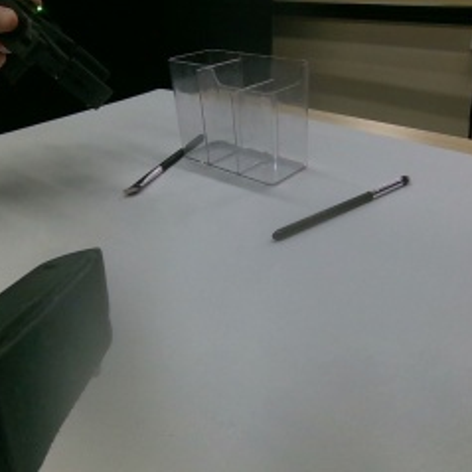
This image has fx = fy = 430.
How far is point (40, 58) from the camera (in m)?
0.333
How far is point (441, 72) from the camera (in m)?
1.421
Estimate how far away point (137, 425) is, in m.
0.195
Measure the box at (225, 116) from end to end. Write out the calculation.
Real span ≈ 13.0 cm
Opposite edges: (178, 116), (307, 116)
Span in the image = 307 − 178 = 129 px
